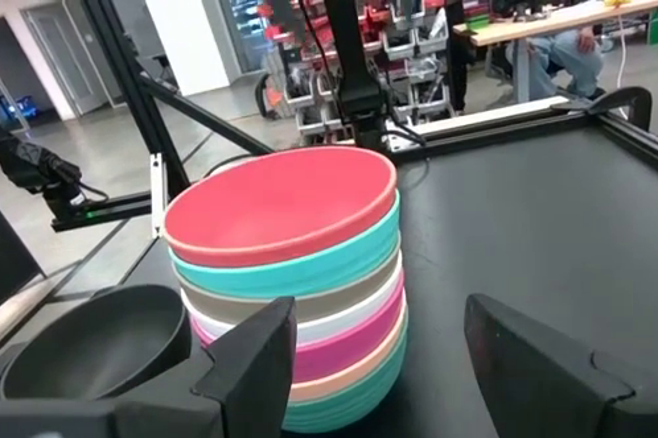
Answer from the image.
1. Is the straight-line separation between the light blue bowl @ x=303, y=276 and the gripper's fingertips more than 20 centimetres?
no
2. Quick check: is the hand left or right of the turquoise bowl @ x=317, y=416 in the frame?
right
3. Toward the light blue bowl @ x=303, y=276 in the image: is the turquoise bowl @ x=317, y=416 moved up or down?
up
